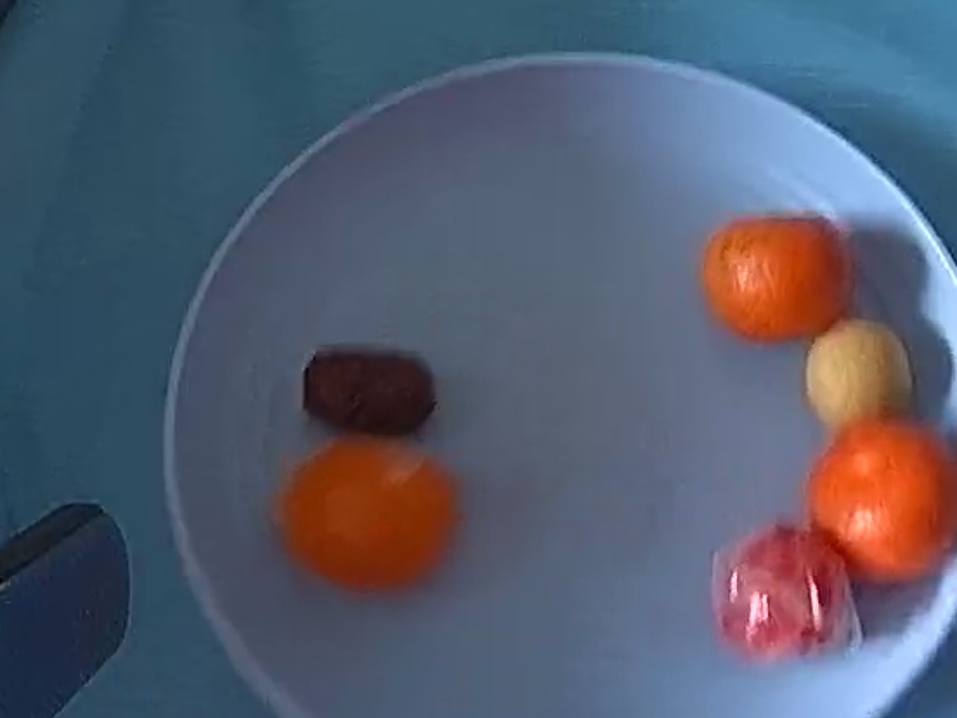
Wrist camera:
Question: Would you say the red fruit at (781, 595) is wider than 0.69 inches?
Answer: Yep

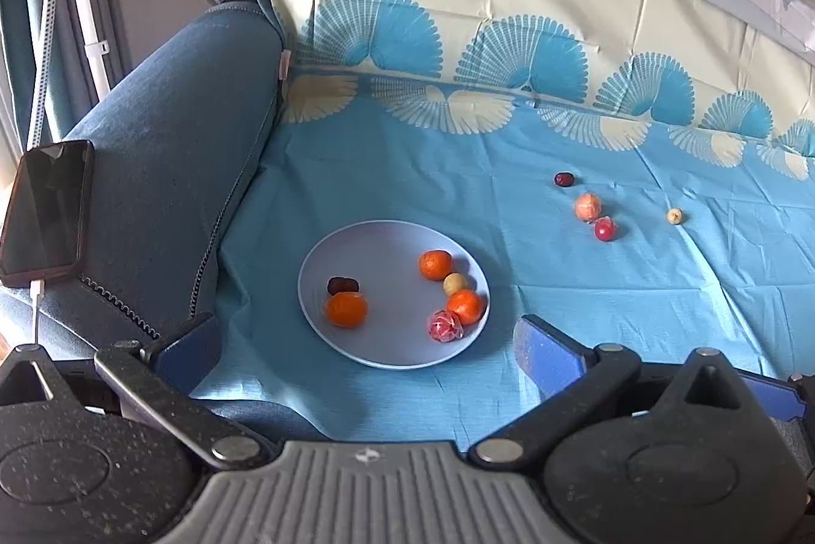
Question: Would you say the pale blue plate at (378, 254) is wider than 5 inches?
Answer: Yep

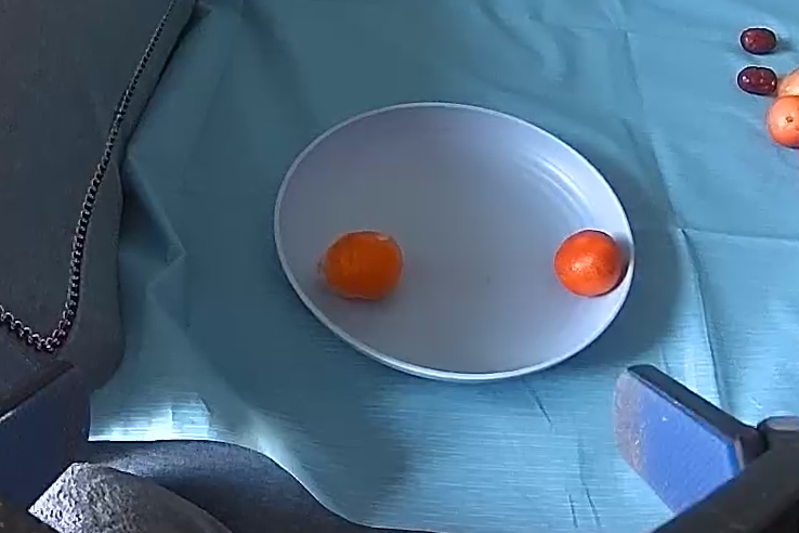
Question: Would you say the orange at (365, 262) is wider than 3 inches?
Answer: Nope

